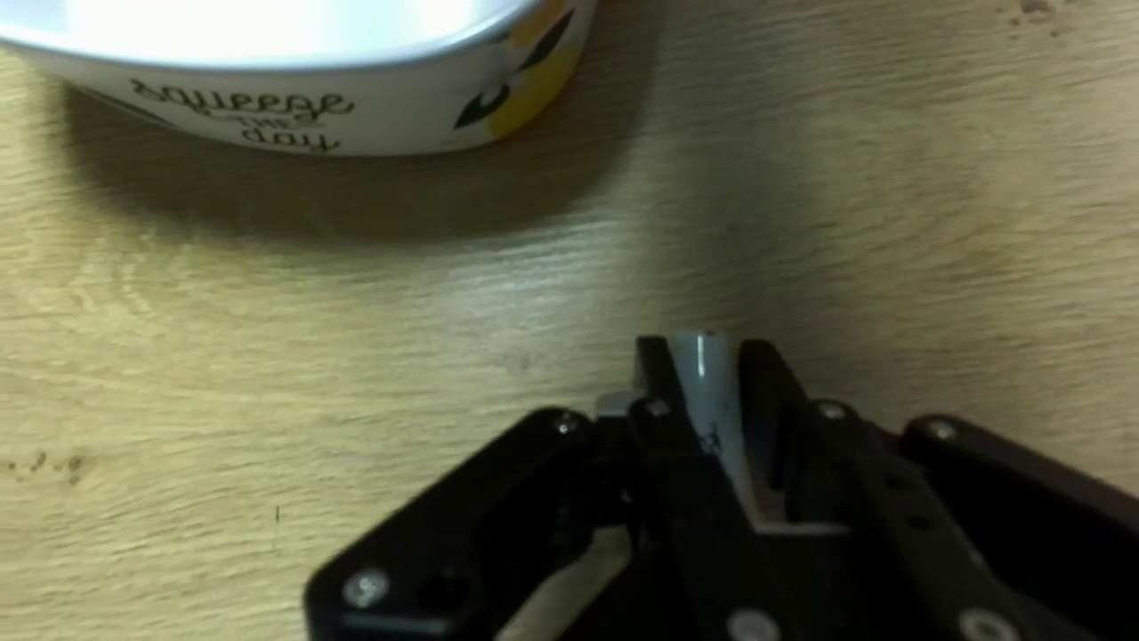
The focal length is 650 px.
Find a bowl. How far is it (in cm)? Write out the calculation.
Position in the image: (400, 134)
Edges: (59, 78), (568, 78)
Apparent size = 568 - 59 = 509 px
Physical size ≈ 12.1 cm
Depth = focal length × physical size / apparent size = 650 × 12.1 / 509 = 15.5 cm
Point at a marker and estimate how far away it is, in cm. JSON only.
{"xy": [709, 382], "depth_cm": 16.2}
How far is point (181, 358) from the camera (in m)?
0.187
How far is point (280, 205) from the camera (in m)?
0.192
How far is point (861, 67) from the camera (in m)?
0.189
